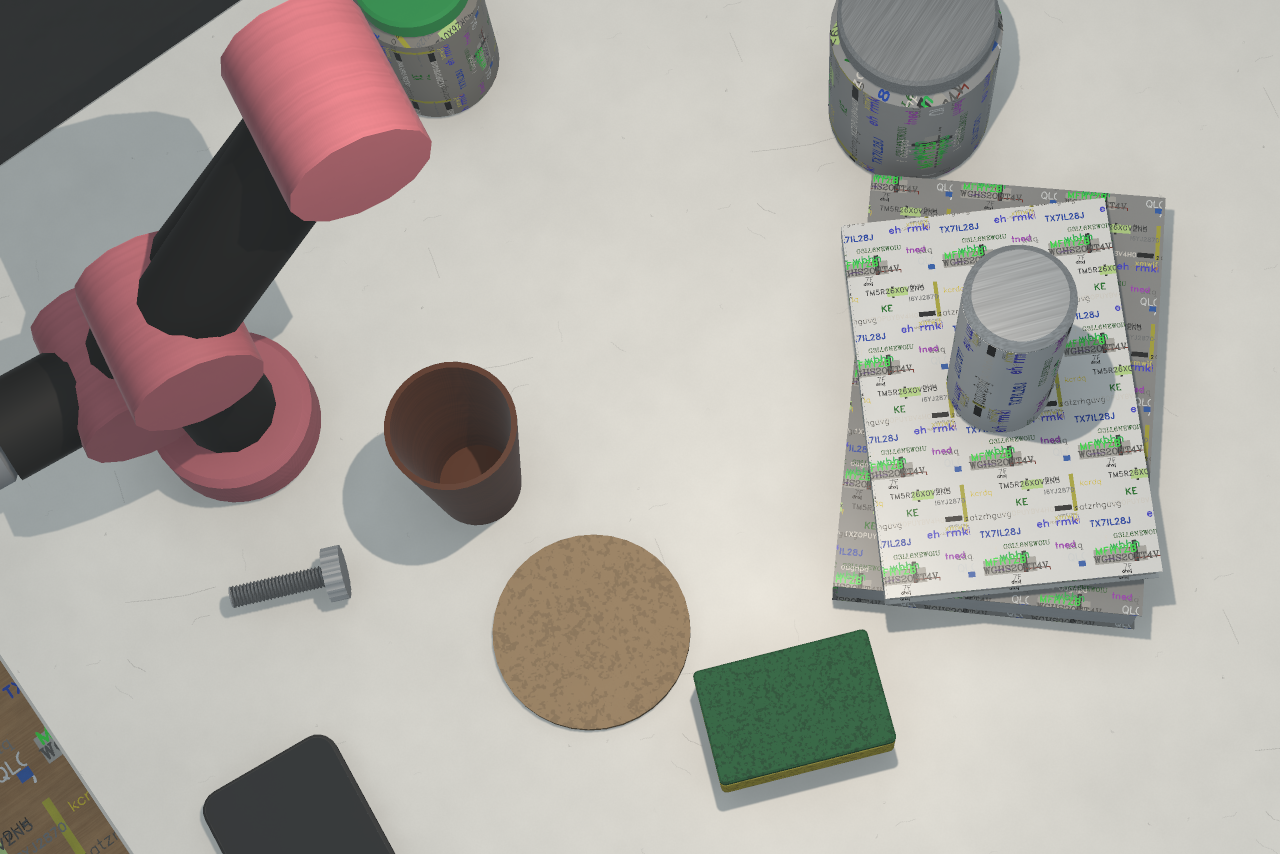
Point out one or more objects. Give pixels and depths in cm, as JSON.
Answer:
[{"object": "can", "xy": [1010, 337], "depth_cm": 109.0}, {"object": "book", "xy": [972, 478], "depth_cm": 121.0}]

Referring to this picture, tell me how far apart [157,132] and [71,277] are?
0.097 m

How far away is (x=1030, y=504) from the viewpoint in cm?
120.4

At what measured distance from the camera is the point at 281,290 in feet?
4.312

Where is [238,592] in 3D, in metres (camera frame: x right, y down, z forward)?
(-0.210, 0.086, 1.246)

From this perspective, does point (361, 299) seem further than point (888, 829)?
Yes

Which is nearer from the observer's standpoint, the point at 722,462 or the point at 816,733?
the point at 816,733

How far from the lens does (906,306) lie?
1239mm

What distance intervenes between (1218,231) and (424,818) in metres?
0.526

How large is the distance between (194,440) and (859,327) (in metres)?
0.351

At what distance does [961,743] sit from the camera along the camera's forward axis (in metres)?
1.216

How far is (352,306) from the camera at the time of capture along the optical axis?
1.309m

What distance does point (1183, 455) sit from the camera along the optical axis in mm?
1253

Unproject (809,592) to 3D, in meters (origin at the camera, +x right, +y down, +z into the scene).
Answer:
(0.088, 0.086, 1.245)

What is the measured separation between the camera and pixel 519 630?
1.245m

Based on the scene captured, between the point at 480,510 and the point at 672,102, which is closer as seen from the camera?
the point at 480,510

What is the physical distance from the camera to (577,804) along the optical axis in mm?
1220

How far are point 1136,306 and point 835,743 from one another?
27.9 centimetres
